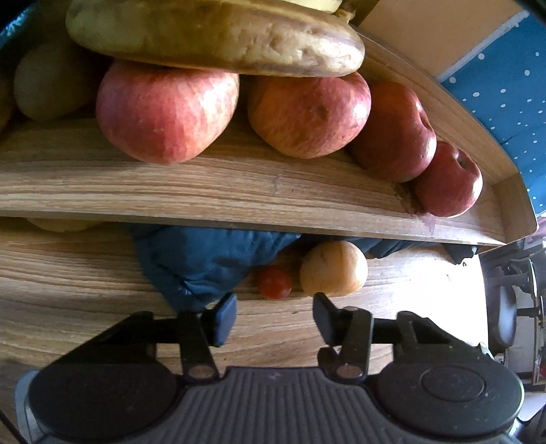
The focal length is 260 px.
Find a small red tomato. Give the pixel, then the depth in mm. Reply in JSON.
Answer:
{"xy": [275, 282], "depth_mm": 176}

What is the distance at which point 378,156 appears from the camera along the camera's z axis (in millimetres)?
146

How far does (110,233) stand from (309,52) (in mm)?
162

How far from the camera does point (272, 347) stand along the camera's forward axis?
6.95 inches

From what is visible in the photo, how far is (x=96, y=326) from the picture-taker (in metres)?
0.131

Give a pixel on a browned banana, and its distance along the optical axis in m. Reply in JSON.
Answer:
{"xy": [218, 34], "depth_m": 0.052}

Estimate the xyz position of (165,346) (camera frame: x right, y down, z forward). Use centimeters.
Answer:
(-7.3, 7.3, 14.7)

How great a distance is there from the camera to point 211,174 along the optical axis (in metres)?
0.123

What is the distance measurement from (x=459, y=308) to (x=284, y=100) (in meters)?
0.363

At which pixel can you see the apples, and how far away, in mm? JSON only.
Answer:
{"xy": [167, 109], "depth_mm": 74}

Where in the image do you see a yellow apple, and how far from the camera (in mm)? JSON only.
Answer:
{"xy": [333, 268], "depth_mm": 170}

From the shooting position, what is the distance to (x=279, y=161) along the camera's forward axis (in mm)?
141

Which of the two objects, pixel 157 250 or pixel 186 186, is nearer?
pixel 186 186

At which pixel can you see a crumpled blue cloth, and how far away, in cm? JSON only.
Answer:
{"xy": [201, 260], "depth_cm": 14.1}

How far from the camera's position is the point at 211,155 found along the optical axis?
0.125 metres

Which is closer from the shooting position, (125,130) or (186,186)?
(125,130)

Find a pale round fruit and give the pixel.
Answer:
(51, 82)

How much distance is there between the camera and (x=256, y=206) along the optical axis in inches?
5.08

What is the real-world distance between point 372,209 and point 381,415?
0.466ft

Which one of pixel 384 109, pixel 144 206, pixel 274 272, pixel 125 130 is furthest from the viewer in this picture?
pixel 274 272

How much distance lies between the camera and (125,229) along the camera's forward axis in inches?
6.11

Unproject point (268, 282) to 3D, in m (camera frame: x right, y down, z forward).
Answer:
(-0.004, 0.031, 0.176)

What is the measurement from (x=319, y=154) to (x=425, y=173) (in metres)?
0.097
